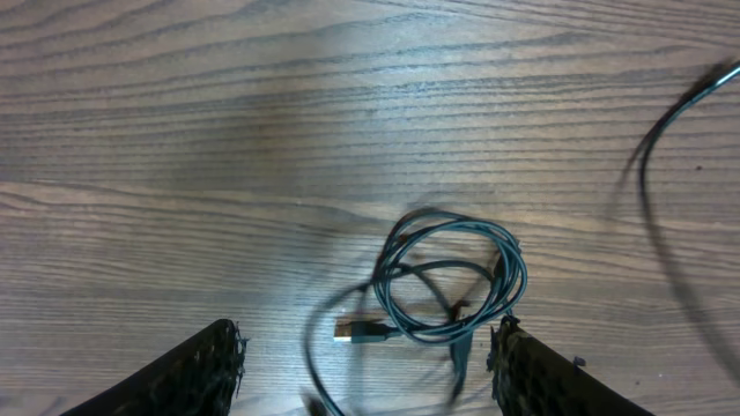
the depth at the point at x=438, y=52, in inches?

9.1 in

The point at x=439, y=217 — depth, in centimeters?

26.2 cm

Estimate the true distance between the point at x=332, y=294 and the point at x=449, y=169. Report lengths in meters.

0.121 m

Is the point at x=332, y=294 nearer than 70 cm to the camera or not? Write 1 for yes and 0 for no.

1

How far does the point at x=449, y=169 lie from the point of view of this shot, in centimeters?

25.3 cm

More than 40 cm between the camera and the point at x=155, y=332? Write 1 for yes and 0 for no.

0

